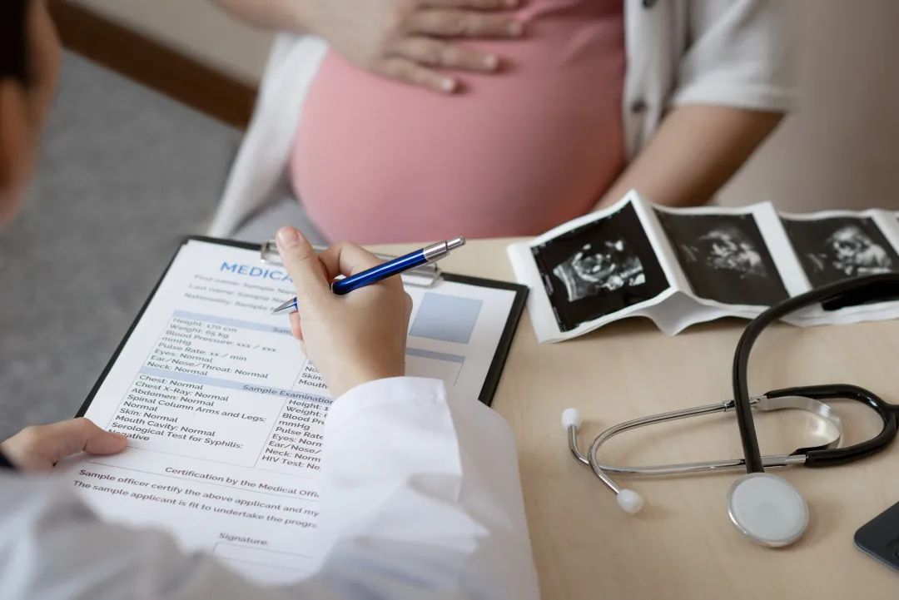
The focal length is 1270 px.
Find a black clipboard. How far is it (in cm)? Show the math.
Pixel: (457, 279)
Edge pixels: (133, 321), (518, 321)
Apparent size = 518 - 133 = 385 px
True size ~ 22.4 cm
Distance from the camera = focal length * true size / apparent size = 1270 * 22.4 / 385 = 73.9 cm
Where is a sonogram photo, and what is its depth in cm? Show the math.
Pixel: (599, 269)
Edge pixels: (548, 292), (652, 247)
Apparent size = sqrt((652 - 548)**2 + (292 - 247)**2) = 113 px
True size ~ 6.9 cm
Distance from the camera = focal length * true size / apparent size = 1270 * 6.9 / 113 = 77.5 cm
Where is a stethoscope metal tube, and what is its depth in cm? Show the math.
Pixel: (695, 412)
Edge pixels: (573, 453), (841, 423)
Apparent size = sqrt((841 - 573)**2 + (453 - 423)**2) = 270 px
True size ~ 14.5 cm
Distance from the camera = focal length * true size / apparent size = 1270 * 14.5 / 270 = 68.2 cm
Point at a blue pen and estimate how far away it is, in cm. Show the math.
Pixel: (384, 270)
Edge pixels: (271, 313), (464, 240)
Apparent size = sqrt((464 - 271)**2 + (313 - 240)**2) = 206 px
True size ~ 11.4 cm
Distance from the camera = focal length * true size / apparent size = 1270 * 11.4 / 206 = 70.3 cm
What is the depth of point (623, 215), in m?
0.793
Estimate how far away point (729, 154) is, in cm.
93.2
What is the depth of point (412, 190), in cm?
92.3
